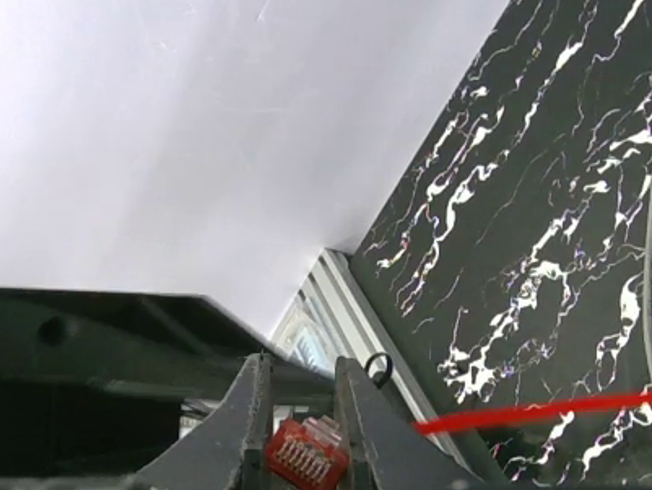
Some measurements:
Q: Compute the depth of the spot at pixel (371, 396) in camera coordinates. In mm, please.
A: 114mm
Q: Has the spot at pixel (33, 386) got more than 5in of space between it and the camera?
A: yes
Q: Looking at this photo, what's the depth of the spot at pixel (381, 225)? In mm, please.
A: 761mm
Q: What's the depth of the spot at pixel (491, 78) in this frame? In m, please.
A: 0.660m
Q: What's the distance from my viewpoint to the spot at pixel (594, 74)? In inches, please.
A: 21.9in
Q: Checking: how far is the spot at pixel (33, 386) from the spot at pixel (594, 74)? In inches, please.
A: 20.7in
